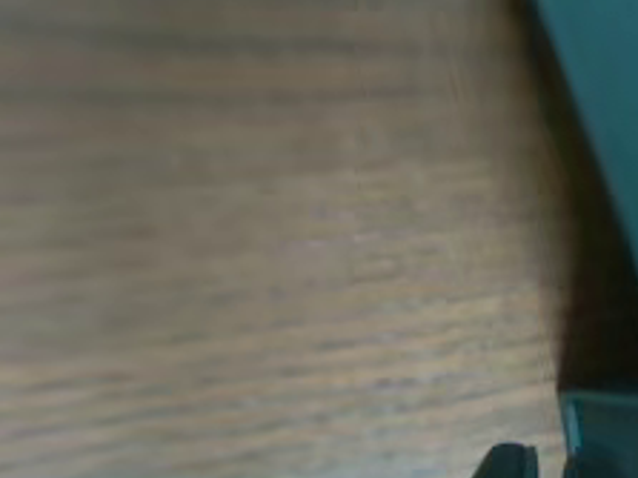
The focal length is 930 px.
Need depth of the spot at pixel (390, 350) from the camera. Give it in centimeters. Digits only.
23.4
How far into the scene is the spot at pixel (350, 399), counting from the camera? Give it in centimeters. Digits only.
23.2
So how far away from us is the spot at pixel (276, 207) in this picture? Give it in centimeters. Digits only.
23.6
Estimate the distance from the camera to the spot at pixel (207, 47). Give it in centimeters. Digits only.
23.9
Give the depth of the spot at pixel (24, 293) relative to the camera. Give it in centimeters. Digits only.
23.1
